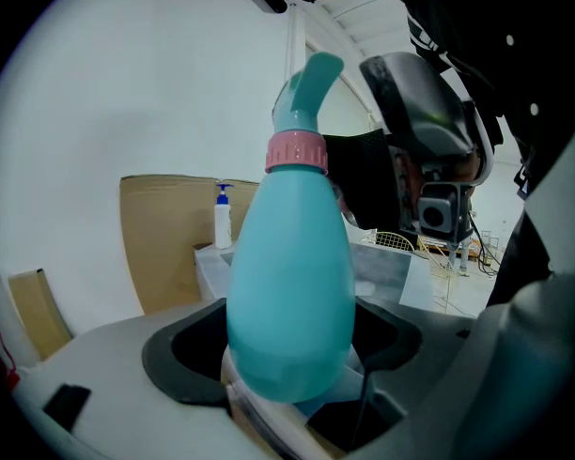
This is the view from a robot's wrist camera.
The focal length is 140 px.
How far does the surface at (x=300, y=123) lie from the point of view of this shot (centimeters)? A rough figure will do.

7

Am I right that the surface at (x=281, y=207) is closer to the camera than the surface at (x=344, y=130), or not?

yes

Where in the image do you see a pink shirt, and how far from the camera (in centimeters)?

not found

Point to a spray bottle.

(x=289, y=291)

